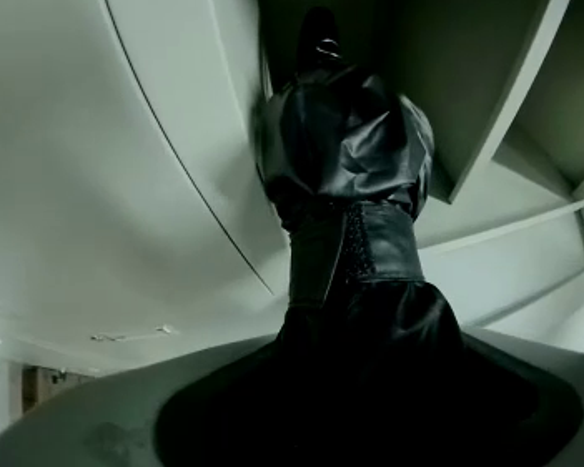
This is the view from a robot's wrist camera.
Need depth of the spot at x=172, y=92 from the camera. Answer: 8.3 centimeters
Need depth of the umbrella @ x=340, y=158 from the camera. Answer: 10.2 centimeters
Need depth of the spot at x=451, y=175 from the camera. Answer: 23.5 centimeters
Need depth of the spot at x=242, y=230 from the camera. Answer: 16.7 centimeters
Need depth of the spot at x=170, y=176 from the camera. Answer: 11.5 centimeters
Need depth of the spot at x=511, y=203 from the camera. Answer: 23.1 centimeters
